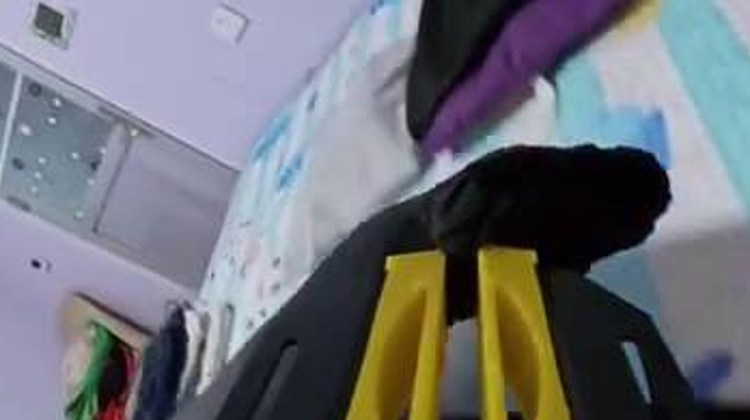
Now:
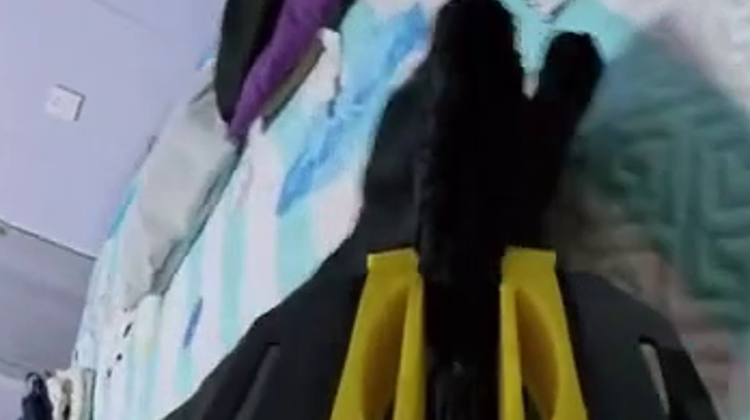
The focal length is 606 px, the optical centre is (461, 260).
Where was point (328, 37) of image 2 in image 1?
[541, 87]
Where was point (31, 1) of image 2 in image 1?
out of view
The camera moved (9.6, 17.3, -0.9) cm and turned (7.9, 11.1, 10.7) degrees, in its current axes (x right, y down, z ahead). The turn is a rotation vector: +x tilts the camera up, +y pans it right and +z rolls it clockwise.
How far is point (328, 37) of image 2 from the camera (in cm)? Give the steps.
Same point in image 1: (541, 87)
Lens distortion: too large to triangulate
Depth ≈ 71.8 cm
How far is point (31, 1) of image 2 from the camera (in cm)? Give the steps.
Same point in image 1: out of view, so can't triangulate
Depth ≈ 148.8 cm
